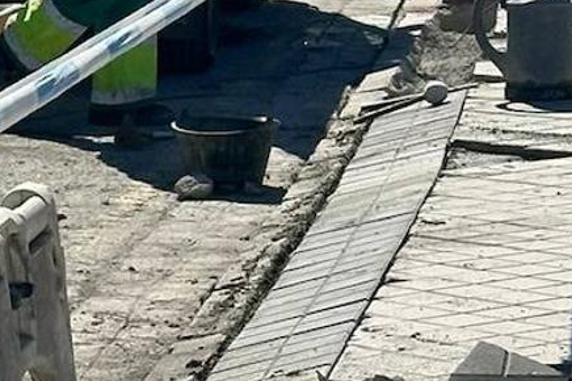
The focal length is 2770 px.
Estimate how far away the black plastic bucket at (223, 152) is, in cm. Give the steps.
Edge pixels: (171, 125), (276, 125)
Physical size ≈ 37.6 cm
Size in the image = 276 - 171 = 105 px
Depth = focal length · physical size / size in the image = 2770 · 37.6 / 105 = 991.9 cm
